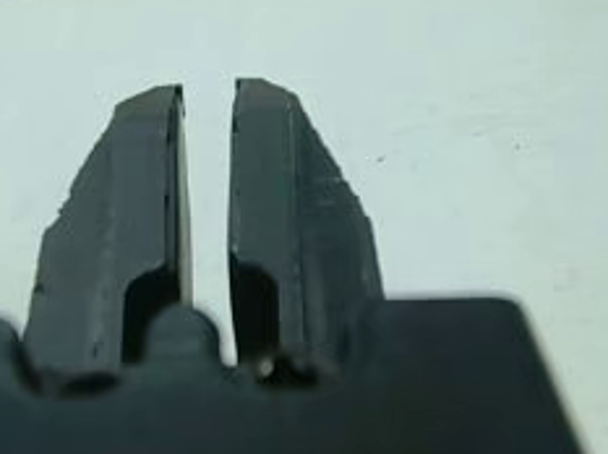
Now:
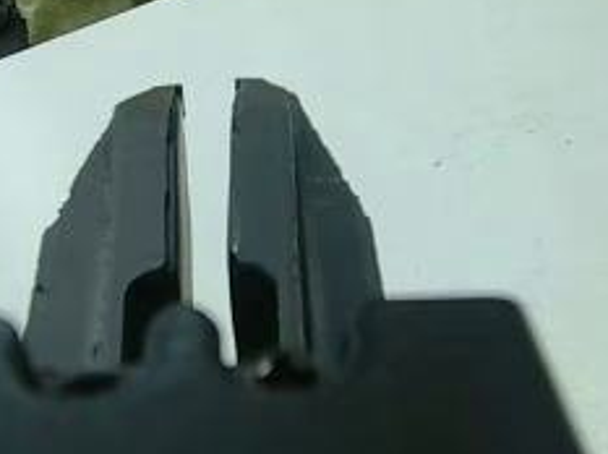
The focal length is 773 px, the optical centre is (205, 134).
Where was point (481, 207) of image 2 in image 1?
[429, 210]
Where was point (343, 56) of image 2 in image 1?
[287, 43]
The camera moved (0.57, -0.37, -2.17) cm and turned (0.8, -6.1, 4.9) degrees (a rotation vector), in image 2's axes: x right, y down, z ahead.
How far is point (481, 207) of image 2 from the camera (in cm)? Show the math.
Same point in image 1: (429, 210)
Lens distortion: small
With the camera's turn undone = (429, 210) rotated by (-0.8, 6.1, -4.9) degrees = (528, 200)
Shift in x = 528 - 481 = 47 px
Pixels from centre = 528 - 205 = 323 px
Depth = (focal length · move right - pixels from centre · move ahead) / shift = (773 · 0.57 - 323 · (-2.17)) / 47 = (440.61 - (-700.91)) / 47 = 1141.52 / 47 = 24.3 cm
